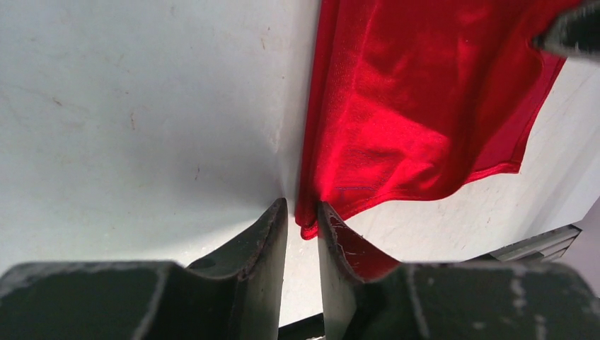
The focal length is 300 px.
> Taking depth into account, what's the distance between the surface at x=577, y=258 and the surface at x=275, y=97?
835 millimetres
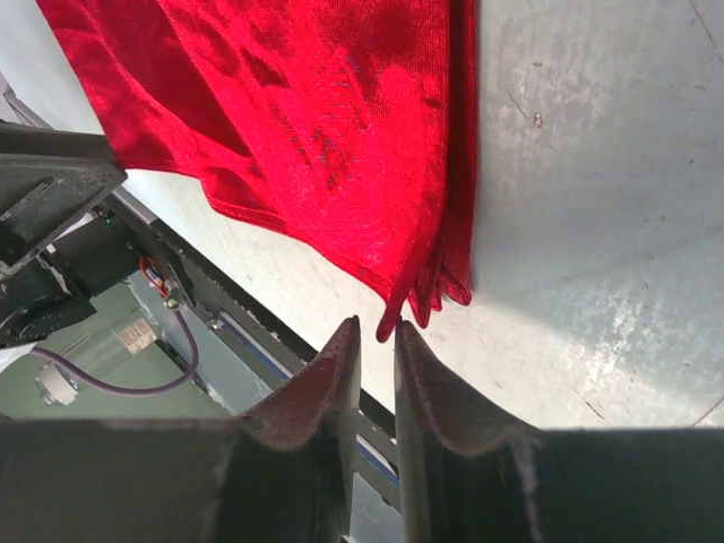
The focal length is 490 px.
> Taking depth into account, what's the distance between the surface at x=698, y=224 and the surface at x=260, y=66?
124 millimetres
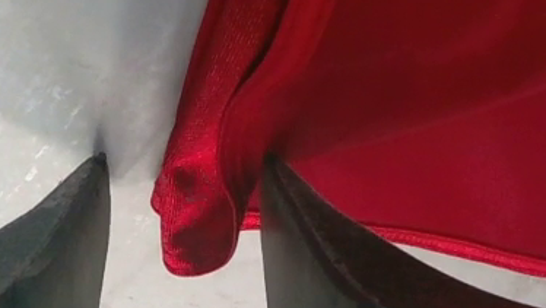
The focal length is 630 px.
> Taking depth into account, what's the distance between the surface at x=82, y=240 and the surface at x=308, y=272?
37 millimetres
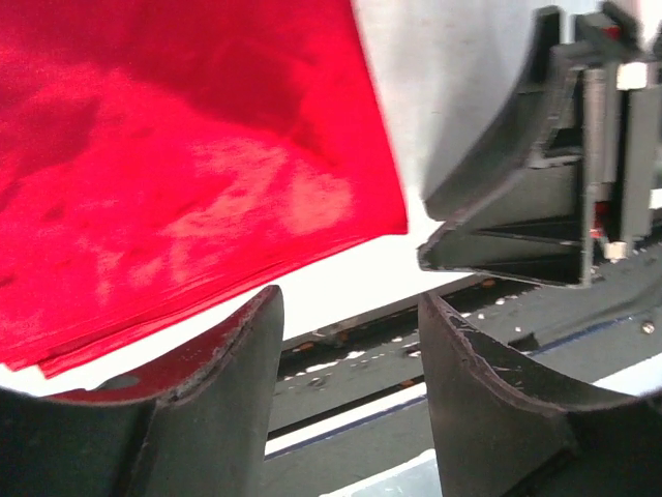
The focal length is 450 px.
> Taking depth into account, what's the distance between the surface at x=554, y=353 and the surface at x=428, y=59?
250 millimetres
